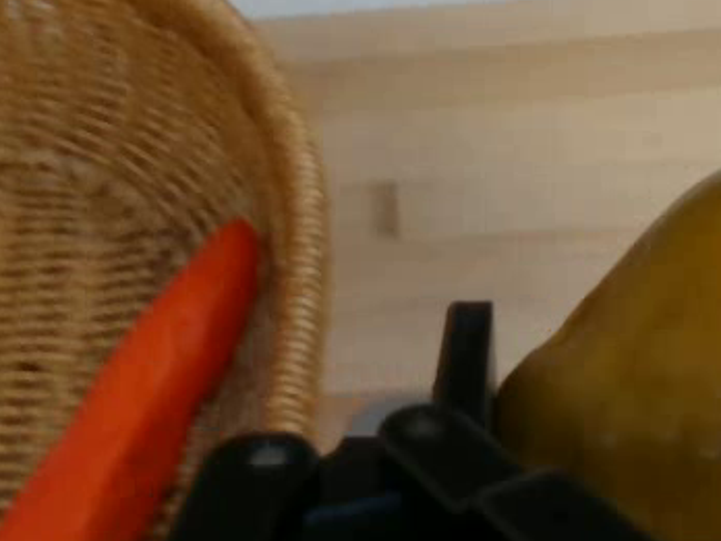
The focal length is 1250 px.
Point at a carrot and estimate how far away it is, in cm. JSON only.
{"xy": [102, 463], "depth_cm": 31.0}
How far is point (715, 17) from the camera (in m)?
0.420
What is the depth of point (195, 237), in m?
0.379
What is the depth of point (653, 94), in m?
0.405
